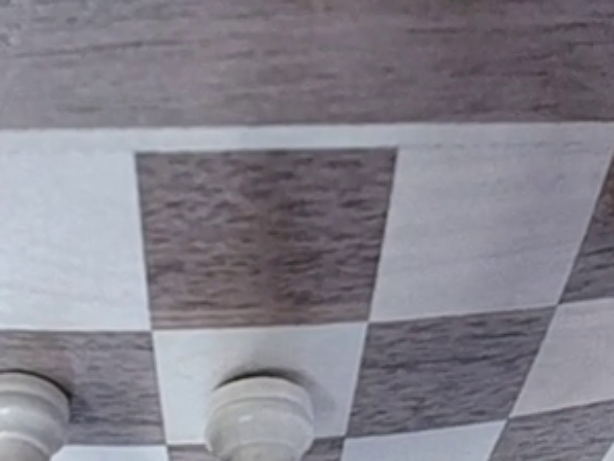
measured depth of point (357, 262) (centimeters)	9
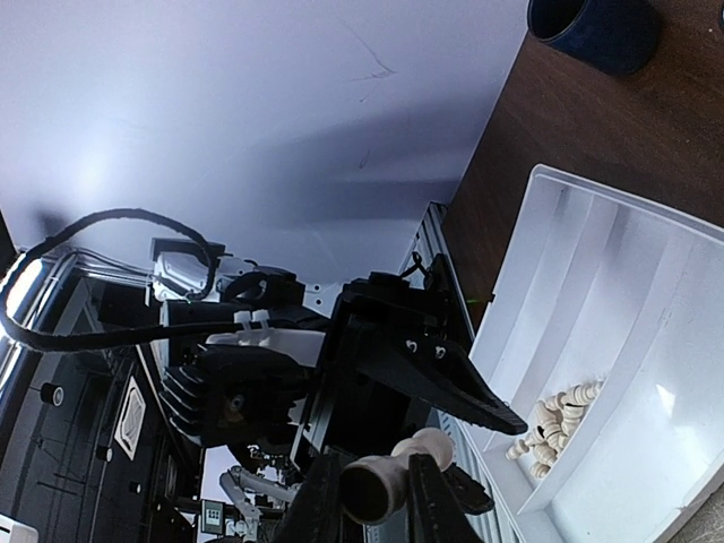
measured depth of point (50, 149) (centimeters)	51
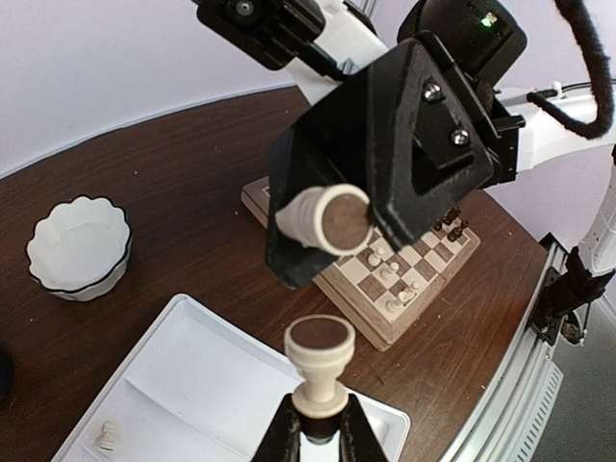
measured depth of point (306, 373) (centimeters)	7
